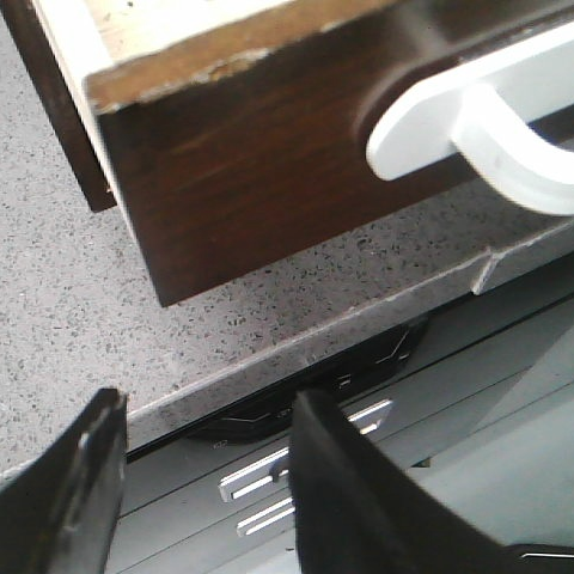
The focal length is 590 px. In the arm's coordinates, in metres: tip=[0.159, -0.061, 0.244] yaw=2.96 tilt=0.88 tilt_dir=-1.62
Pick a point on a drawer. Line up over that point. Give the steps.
Drawer: at (220, 120)
Where the gripper would land: (245, 517)
Error right in the picture ~ 0.005 m, after correcting for the viewing angle (in raw pixels, the point is left of the landing spot)
Error up in the picture ~ 0.047 m
Picture right, in the arm's axes = (cos(yaw), sin(yaw)) = (cos(2.96), sin(2.96)) = (-0.984, 0.181)
Picture up, in the arm's axes = (-sin(yaw), cos(yaw)) = (-0.181, -0.984)
Move = error right * picture right + error up * picture up = 0.005 * (-0.984, 0.181) + 0.047 * (-0.181, -0.984) = (-0.013, -0.045) m
Target = tip + move = (0.159, -0.061) + (-0.013, -0.045) = (0.146, -0.106) m
Distance to move = sqrt((-0.013)**2 + (-0.045)**2) = 0.047 m
Already lined up (within 0.02 m)? 0.047 >= 0.02, so no
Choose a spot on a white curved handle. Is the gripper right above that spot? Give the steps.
White curved handle: at (541, 176)
Where the gripper would land: (245, 517)
Error right in the picture ~ 0.064 m
Error up in the picture ~ 0.042 m
Picture right, in the arm's axes = (cos(yaw), sin(yaw)) = (cos(2.96), sin(2.96)) = (-0.984, 0.181)
Picture up, in the arm's axes = (-sin(yaw), cos(yaw)) = (-0.181, -0.984)
Move = error right * picture right + error up * picture up = 0.064 * (-0.984, 0.181) + 0.042 * (-0.181, -0.984) = (-0.071, -0.030) m
Target = tip + move = (0.159, -0.061) + (-0.071, -0.030) = (0.088, -0.091) m
Distance to move = sqrt((-0.071)**2 + (-0.030)**2) = 0.077 m
Lined up (within 0.02 m)? 0.077 >= 0.02, so no
